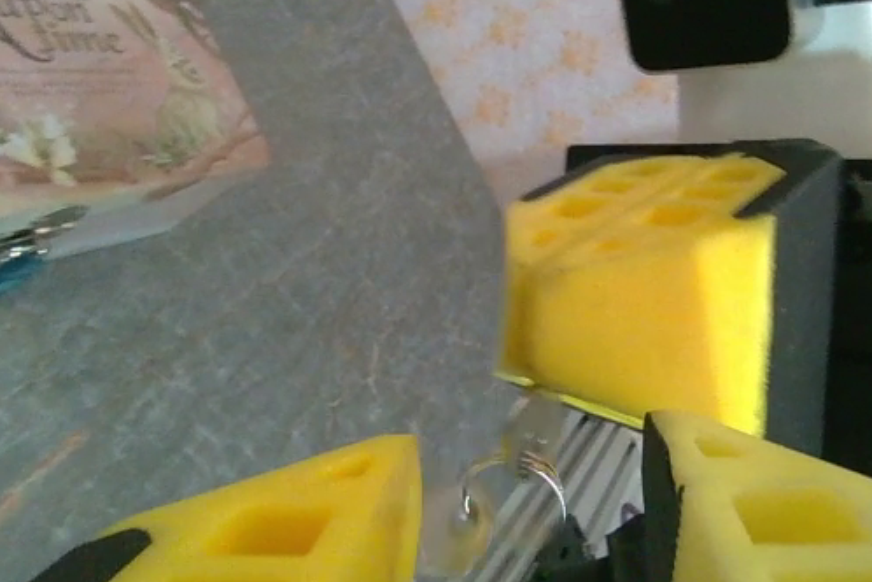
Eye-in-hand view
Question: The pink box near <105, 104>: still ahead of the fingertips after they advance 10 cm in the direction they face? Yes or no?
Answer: yes

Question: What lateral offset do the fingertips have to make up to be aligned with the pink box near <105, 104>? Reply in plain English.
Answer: Lining my fingers up with the pink box near <105, 104> takes a sideways move of 18.5 cm to the left.

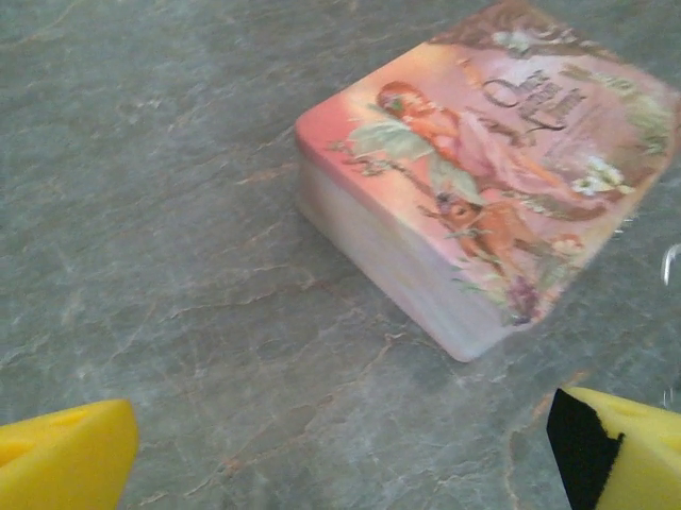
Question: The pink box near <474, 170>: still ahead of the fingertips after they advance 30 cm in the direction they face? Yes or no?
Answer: no

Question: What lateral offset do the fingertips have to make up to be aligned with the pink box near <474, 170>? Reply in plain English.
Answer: Lining my fingers up with the pink box near <474, 170> takes a sideways move of 7.7 cm to the right.

